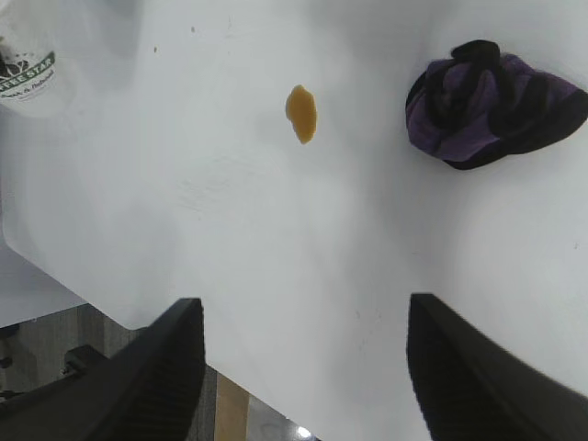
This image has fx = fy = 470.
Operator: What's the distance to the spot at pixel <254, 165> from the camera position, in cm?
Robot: 41 centimetres
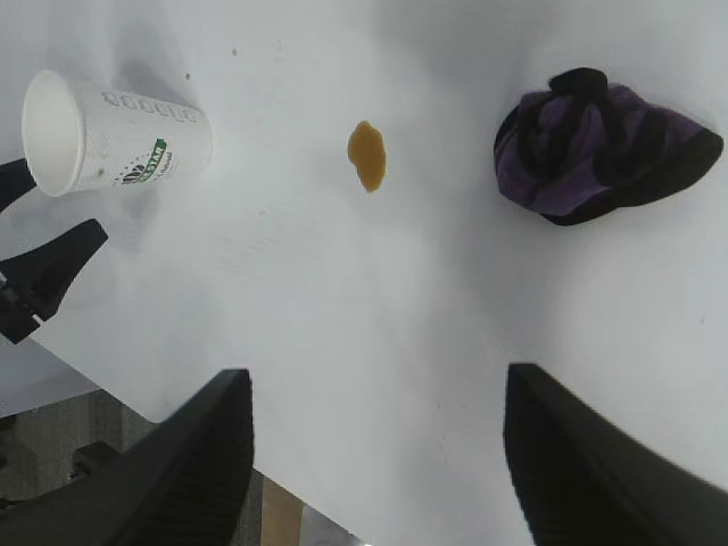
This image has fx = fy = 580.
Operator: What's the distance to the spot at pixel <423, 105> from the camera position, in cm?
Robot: 35 centimetres
